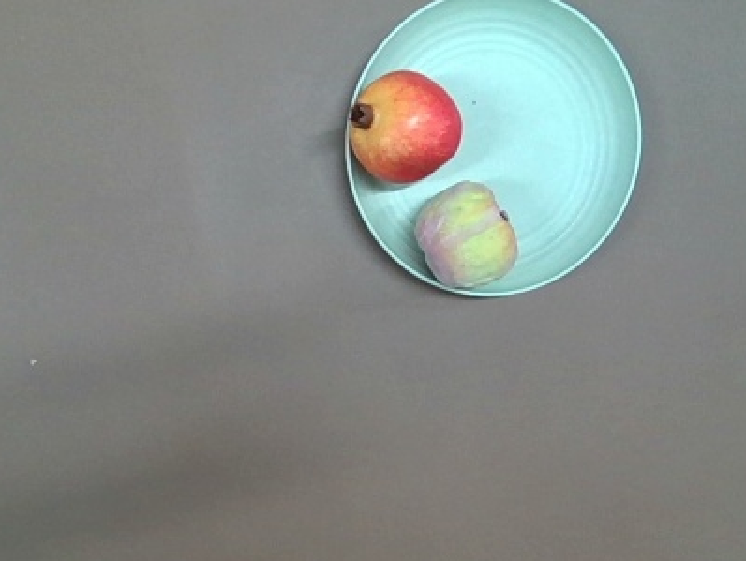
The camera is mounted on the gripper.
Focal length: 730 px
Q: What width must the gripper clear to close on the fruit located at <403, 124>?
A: 3 inches
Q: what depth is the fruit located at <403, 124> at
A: 19 inches
